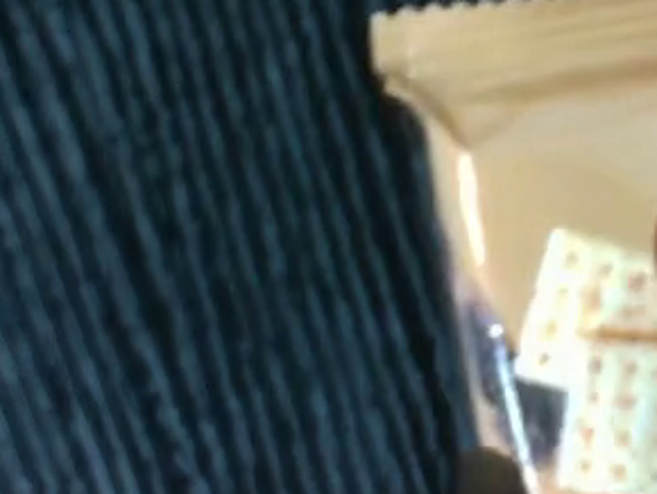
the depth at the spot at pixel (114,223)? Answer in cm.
Approximately 16.9 centimetres.
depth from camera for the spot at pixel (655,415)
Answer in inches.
The depth is 6.1 inches.
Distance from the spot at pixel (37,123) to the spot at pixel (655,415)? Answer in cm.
Estimated: 8.1 centimetres.
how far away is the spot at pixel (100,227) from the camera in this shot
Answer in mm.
Maybe 169 millimetres.
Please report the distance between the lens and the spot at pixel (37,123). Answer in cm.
16.9 centimetres from the camera.
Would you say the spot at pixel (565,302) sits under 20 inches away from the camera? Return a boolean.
True
